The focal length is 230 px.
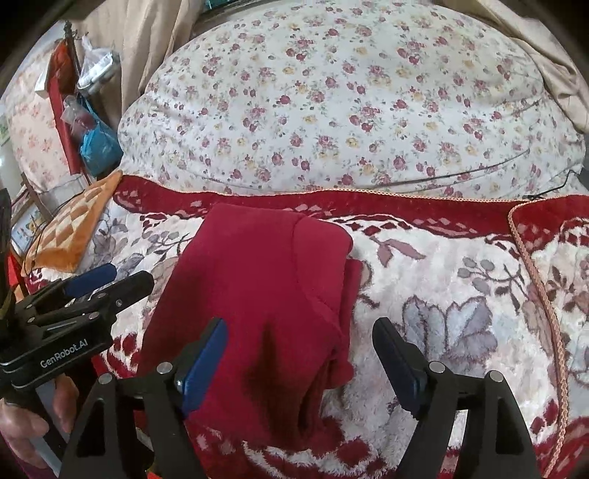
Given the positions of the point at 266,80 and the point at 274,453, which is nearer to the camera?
the point at 274,453

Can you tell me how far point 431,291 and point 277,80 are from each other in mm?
528

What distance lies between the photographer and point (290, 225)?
23.5 centimetres

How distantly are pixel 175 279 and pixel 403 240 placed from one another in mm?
301

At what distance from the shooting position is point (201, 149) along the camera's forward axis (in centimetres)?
52.3

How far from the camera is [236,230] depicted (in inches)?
9.40

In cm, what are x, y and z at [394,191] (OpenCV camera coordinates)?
(20.3, -14.4, 42.2)

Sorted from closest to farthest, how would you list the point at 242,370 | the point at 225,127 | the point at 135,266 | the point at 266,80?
the point at 242,370 → the point at 135,266 → the point at 266,80 → the point at 225,127

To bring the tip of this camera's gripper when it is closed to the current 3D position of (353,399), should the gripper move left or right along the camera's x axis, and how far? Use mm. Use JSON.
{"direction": "right", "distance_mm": 47}

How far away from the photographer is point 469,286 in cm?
22.3

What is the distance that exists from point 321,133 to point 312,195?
0.140 m

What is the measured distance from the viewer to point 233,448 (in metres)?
0.149

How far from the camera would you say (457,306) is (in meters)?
0.207

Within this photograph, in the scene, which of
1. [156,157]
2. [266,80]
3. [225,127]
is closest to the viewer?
[266,80]

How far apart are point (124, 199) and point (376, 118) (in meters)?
0.682

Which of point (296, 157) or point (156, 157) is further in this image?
point (156, 157)

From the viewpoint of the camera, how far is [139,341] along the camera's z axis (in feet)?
0.783

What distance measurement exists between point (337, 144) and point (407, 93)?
0.712 feet

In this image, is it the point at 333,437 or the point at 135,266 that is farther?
the point at 135,266

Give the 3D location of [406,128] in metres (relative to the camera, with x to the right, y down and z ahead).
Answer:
(0.227, -0.274, 0.371)

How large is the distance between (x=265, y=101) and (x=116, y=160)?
88.2cm

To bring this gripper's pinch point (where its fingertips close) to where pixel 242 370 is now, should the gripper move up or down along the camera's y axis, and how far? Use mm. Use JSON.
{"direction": "down", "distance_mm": 38}

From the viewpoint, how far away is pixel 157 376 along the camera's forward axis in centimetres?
6.5

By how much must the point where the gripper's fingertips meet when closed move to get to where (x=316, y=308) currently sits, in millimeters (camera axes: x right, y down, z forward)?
(14, -1, 37)

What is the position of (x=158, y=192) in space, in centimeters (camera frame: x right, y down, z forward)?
(-41.0, -20.4, 56.3)

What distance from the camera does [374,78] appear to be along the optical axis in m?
0.357

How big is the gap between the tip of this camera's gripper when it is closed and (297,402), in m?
0.050
